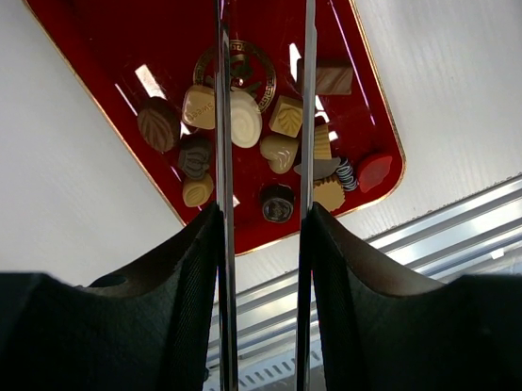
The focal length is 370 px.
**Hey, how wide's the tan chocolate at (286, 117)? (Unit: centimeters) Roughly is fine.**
2 cm

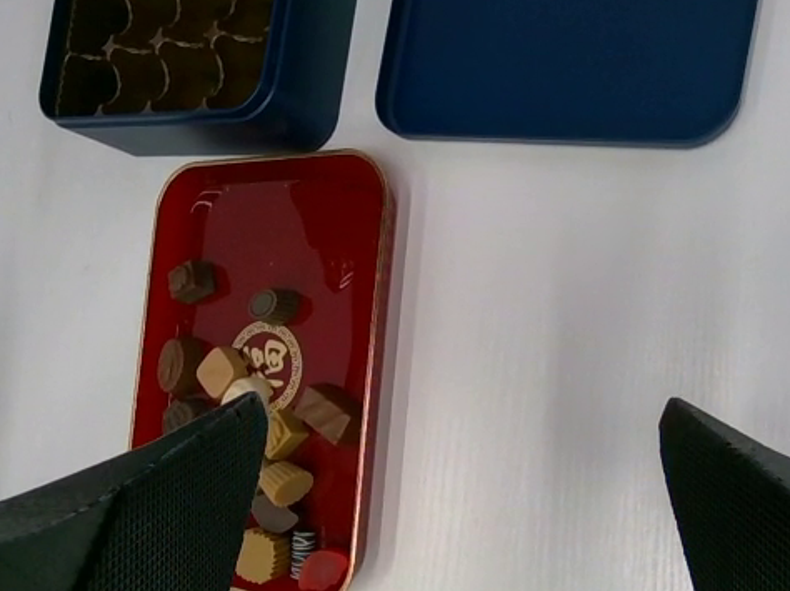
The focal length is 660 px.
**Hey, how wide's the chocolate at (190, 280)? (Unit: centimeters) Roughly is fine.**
3 cm

